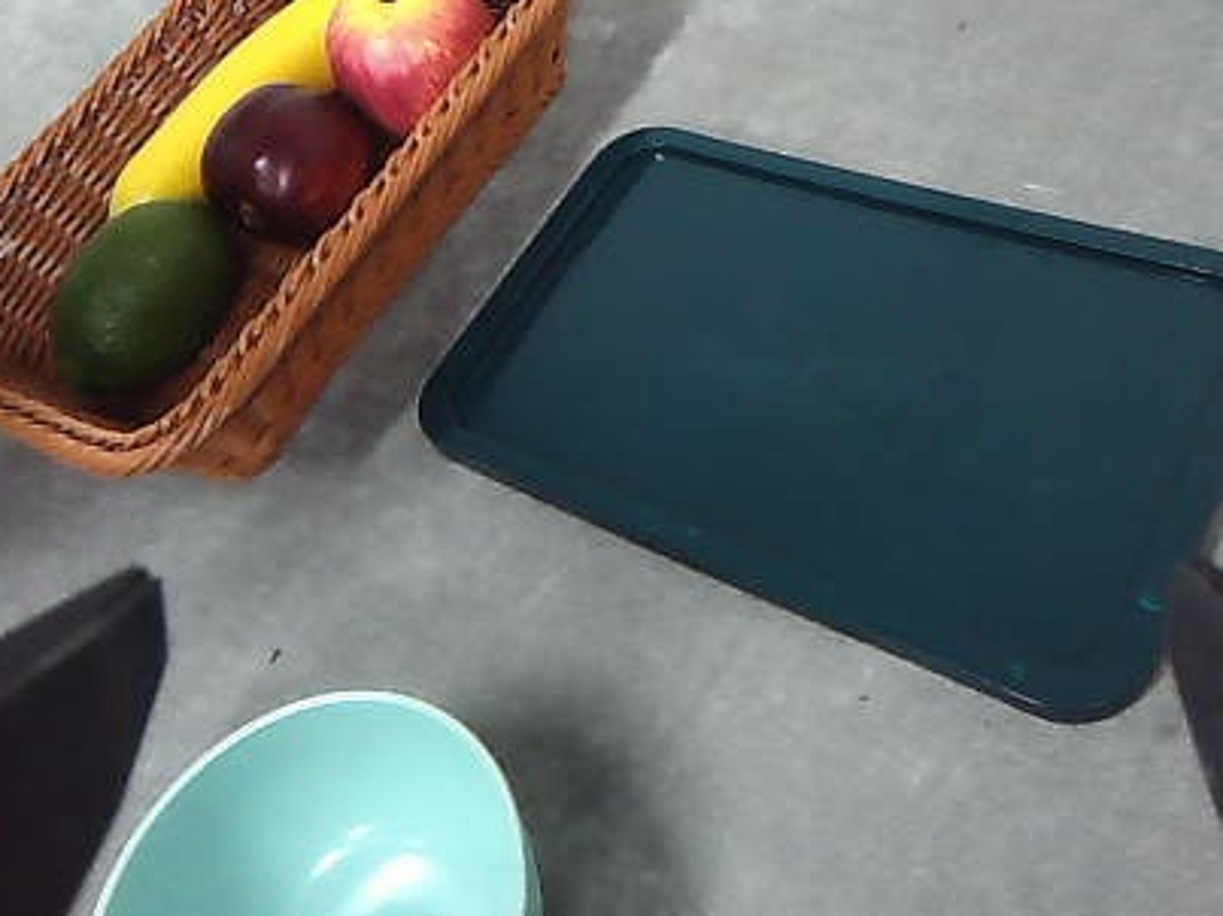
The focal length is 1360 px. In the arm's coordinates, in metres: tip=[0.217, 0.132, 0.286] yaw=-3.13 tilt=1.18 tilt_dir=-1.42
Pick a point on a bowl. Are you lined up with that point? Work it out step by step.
Bowl: pixel (332, 859)
Spot straight below the gripper: below the picture
Error right in the picture ~ -0.182 m
Error up in the picture ~ 0.092 m
Picture right, in the arm's axes = (cos(yaw), sin(yaw)) = (cos(-3.13), sin(-3.13)) = (-1.000, -0.012)
Picture up, in the arm's axes = (-sin(yaw), cos(yaw)) = (0.012, -1.000)
Move = error right * picture right + error up * picture up = -0.182 * (-1.000, -0.012) + 0.092 * (0.012, -1.000) = (0.183, -0.090) m
New position = tip + move = (0.217, 0.132) + (0.183, -0.090) = (0.400, 0.042) m
Distance to move = sqrt(0.183**2 + (-0.090)**2) = 0.204 m
Lined up (within 0.02 m)? 0.204 >= 0.02, so no
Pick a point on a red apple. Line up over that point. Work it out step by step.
Red apple: pixel (414, 22)
Spot straight below the gripper: below the picture
Error right in the picture ~ -0.159 m
Error up in the picture ~ 0.385 m
Picture right, in the arm's axes = (cos(yaw), sin(yaw)) = (cos(-3.13), sin(-3.13)) = (-1.000, -0.012)
Picture up, in the arm's axes = (-sin(yaw), cos(yaw)) = (0.012, -1.000)
Move = error right * picture right + error up * picture up = -0.159 * (-1.000, -0.012) + 0.385 * (0.012, -1.000) = (0.164, -0.383) m
New position = tip + move = (0.217, 0.132) + (0.164, -0.383) = (0.381, -0.251) m
Distance to move = sqrt(0.164**2 + (-0.383)**2) = 0.417 m
Lined up before moving (within 0.02 m)? 0.417 >= 0.02, so no
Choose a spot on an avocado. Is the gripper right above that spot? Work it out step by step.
Avocado: pixel (150, 283)
Spot straight below the gripper: below the picture
Error right in the picture ~ -0.264 m
Error up in the picture ~ 0.292 m
Picture right, in the arm's axes = (cos(yaw), sin(yaw)) = (cos(-3.13), sin(-3.13)) = (-1.000, -0.012)
Picture up, in the arm's axes = (-sin(yaw), cos(yaw)) = (0.012, -1.000)
Move = error right * picture right + error up * picture up = -0.264 * (-1.000, -0.012) + 0.292 * (0.012, -1.000) = (0.268, -0.289) m
New position = tip + move = (0.217, 0.132) + (0.268, -0.289) = (0.485, -0.157) m
Distance to move = sqrt(0.268**2 + (-0.289)**2) = 0.394 m
Lined up (within 0.02 m)? 0.394 >= 0.02, so no
